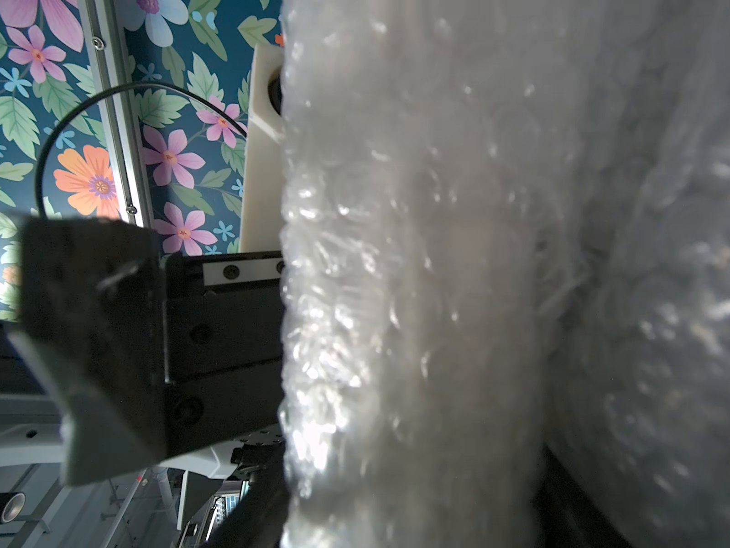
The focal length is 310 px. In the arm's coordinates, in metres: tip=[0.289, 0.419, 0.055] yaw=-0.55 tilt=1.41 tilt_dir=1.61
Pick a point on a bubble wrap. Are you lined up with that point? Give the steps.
Bubble wrap: at (434, 94)
Going straight down, the gripper lands at: (403, 442)
Gap right in the picture ≈ 0.072 m
Gap up in the picture ≈ 0.051 m
Picture right, in the arm's axes = (cos(yaw), sin(yaw)) = (cos(-0.55), sin(-0.55)) = (0.853, -0.523)
Picture up, in the arm's axes = (-sin(yaw), cos(yaw)) = (0.523, 0.853)
Move = gap right × picture right + gap up × picture up = 0.072 × (0.853, -0.523) + 0.051 × (0.523, 0.853) = (0.088, 0.006) m
Goal = tip + move = (0.289, 0.419) + (0.088, 0.006) = (0.377, 0.425) m
Length of the move = √(0.088² + 0.006²) = 0.088 m
Lined up (within 0.02 m)? 0.088 ≥ 0.02, so no
